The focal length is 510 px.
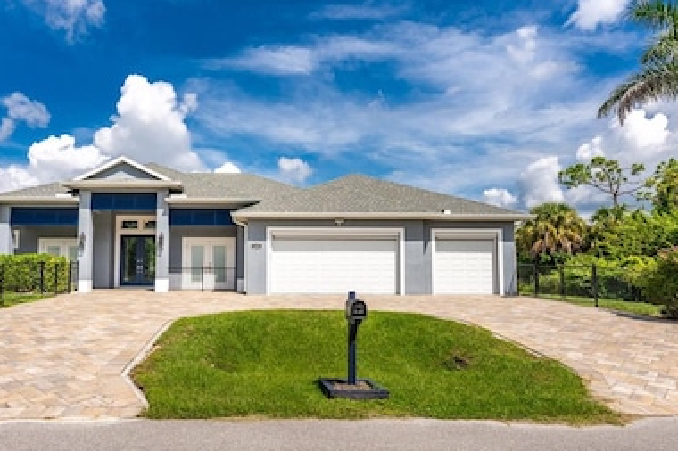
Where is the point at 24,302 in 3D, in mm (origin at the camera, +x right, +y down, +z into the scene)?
(-8915, 2195, 13568)

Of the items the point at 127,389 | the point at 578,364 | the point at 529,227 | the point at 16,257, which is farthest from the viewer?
the point at 529,227

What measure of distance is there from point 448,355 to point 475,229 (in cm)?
928

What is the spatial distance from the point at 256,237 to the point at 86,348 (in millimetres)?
9481

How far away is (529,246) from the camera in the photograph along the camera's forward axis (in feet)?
91.3

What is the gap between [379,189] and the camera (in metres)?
20.3

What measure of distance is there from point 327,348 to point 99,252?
12.7 meters

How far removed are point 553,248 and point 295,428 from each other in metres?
23.9

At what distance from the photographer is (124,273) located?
797 inches

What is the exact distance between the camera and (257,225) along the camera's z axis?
17837 millimetres

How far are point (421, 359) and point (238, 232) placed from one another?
35.5 ft

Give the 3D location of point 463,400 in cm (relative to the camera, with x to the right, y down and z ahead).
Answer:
(149, 217, 704)

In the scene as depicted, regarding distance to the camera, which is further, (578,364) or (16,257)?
(16,257)

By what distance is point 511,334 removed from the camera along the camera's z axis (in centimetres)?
1140

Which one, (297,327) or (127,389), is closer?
(127,389)

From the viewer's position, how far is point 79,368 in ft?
24.7

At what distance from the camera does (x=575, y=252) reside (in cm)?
2722

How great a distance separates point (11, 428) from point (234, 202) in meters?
14.2

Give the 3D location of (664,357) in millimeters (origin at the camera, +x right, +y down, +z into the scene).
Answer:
(5369, 2152, 9855)

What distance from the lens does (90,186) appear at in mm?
17568

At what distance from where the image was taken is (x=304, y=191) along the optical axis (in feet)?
65.0

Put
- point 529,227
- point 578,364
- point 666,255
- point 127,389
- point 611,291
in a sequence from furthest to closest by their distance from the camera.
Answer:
point 529,227, point 611,291, point 666,255, point 578,364, point 127,389

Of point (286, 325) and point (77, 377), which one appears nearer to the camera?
point (77, 377)
